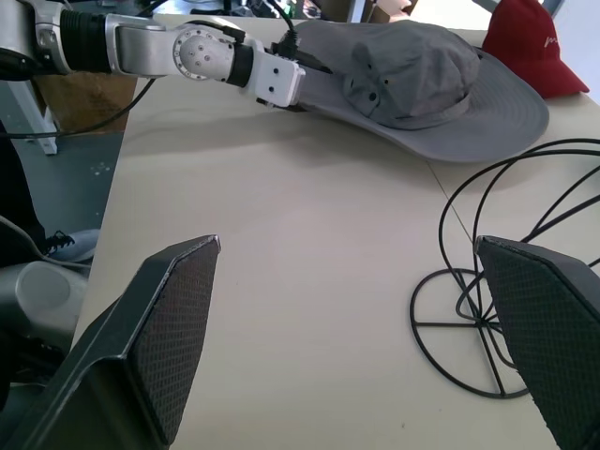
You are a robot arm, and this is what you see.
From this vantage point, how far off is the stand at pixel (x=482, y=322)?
32.7 centimeters

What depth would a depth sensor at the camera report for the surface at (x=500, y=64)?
59.2 centimeters

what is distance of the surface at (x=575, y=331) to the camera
6.6 centimeters

